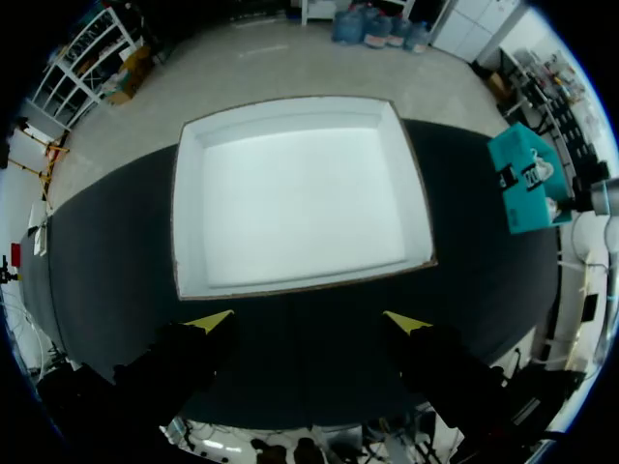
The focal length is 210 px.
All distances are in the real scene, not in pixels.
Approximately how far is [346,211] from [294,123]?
19.6 cm

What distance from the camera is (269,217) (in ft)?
1.172

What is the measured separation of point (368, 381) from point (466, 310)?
277mm

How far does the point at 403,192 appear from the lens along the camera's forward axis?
32.9 centimetres

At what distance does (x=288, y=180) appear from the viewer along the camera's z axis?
364 mm

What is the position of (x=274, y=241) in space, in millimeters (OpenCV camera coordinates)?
(-63, 7, 354)

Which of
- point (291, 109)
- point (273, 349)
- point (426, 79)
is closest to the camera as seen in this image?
point (291, 109)

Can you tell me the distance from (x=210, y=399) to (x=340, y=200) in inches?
20.63

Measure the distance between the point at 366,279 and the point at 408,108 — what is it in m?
0.554

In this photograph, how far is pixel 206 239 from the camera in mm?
349

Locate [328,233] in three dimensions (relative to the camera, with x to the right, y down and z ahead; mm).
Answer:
(32, -7, 358)

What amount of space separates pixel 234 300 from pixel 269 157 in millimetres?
276

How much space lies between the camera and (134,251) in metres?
0.339

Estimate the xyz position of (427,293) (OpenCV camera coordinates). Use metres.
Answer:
(0.237, 0.113, 0.353)

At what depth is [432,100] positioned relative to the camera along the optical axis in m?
0.480

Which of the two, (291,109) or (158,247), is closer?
(291,109)

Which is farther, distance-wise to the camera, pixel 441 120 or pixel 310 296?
pixel 441 120

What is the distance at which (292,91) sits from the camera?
0.488 metres

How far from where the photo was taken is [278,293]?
252 millimetres

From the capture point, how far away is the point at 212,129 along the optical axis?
30.6cm

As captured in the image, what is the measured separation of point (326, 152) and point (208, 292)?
32.4 cm

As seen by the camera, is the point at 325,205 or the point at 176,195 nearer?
the point at 176,195

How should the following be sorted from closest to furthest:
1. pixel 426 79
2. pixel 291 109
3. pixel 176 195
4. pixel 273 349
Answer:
pixel 176 195 < pixel 291 109 < pixel 273 349 < pixel 426 79
